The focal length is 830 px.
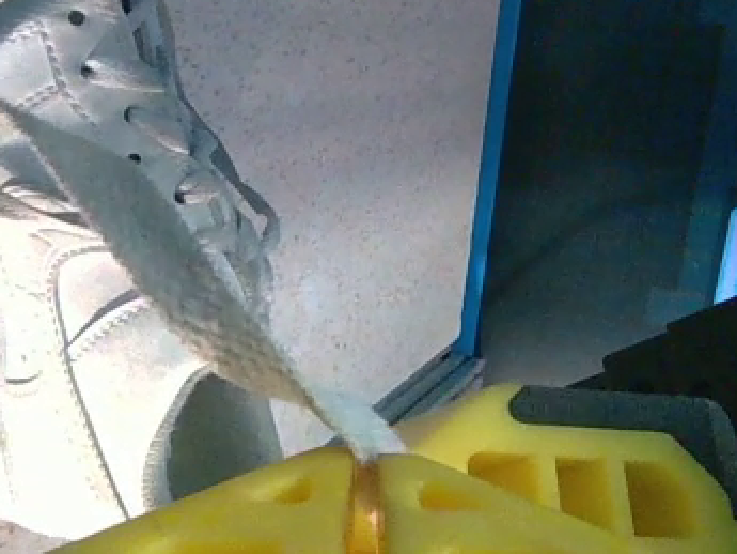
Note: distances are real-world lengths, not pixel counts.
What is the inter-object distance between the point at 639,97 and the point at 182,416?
584 mm

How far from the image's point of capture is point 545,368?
2.651ft

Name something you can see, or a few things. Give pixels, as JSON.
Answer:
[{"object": "pale lace", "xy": [165, 298]}]

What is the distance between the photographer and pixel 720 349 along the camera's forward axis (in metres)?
0.156

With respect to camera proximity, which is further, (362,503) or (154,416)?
(154,416)

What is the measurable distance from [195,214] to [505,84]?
22.77 inches

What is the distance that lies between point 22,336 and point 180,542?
182 mm

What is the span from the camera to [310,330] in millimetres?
506

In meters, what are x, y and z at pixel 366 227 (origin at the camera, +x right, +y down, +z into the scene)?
(-0.002, -0.033, 0.540)

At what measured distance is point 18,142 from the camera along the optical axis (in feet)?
0.684

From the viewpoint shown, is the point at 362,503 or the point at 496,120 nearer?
the point at 362,503

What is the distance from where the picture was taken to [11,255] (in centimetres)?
22.1

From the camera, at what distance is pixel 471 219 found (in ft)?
2.369

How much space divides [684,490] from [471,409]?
33 mm

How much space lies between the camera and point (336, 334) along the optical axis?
537mm

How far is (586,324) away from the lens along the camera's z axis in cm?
77.9

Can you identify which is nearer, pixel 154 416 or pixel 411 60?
pixel 154 416

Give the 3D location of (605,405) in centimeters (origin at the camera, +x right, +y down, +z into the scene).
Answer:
(3.6, 1.9, 12.8)
